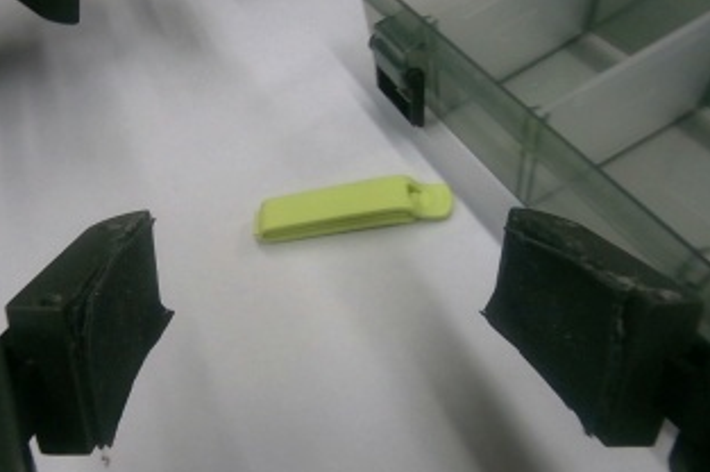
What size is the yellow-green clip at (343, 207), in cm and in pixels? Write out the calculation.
Actual size: about 6.4 cm
Edges: (257, 219), (450, 193)
Size in pixels = sqrt((450 - 257)^2 + (219 - 193)^2) = 195 px
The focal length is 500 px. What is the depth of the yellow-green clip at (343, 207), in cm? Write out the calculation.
Distance = focal length * actual size / size in pixels = 500 * 6.4 / 195 = 16.4 cm
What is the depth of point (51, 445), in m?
0.069
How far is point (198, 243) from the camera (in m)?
0.185
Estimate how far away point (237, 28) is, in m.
0.243
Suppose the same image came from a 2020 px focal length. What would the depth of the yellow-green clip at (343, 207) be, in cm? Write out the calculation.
Distance = focal length * actual size / size in pixels = 2020 * 6.4 / 195 = 66.3 cm
